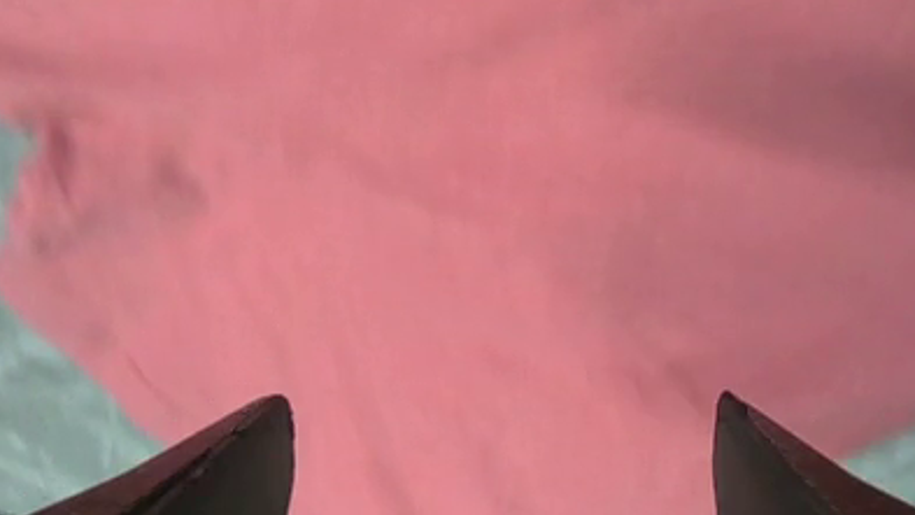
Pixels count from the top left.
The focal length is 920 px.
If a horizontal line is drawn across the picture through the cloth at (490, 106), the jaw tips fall below it.
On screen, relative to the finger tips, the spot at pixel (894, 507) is lower.
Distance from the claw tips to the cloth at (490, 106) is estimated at 97 millimeters.
